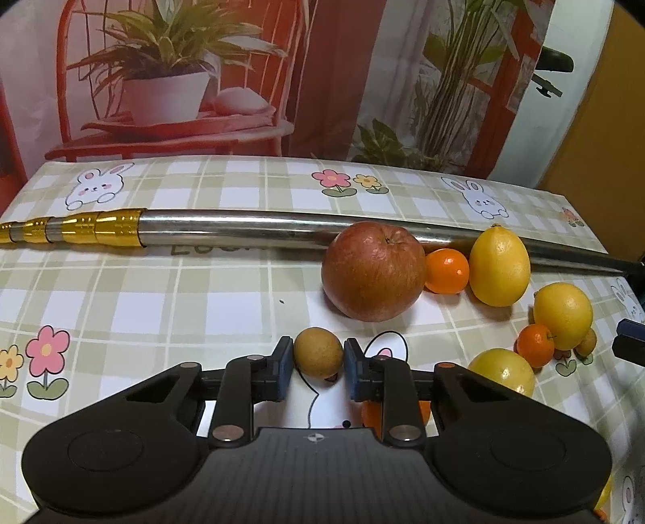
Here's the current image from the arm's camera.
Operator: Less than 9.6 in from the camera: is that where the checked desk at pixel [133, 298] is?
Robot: yes
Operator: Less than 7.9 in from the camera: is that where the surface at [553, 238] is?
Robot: no
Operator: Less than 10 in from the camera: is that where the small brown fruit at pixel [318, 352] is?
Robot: yes
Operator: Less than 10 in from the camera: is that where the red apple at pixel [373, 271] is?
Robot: yes
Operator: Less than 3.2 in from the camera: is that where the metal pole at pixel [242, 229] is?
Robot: no
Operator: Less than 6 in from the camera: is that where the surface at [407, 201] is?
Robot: no
